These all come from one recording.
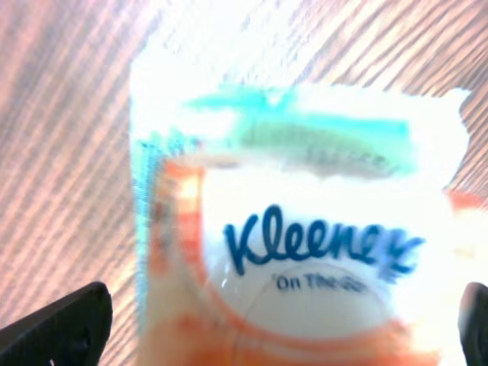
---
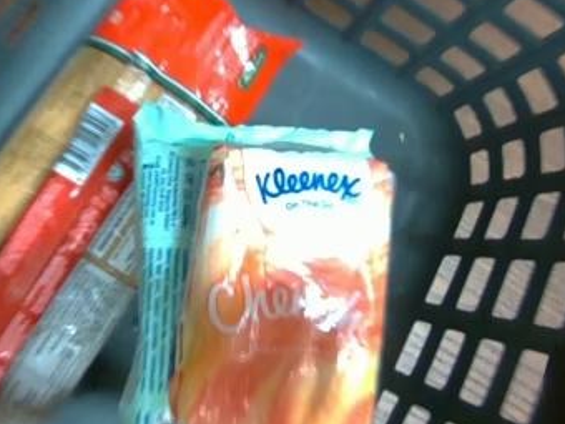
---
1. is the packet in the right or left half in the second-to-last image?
right
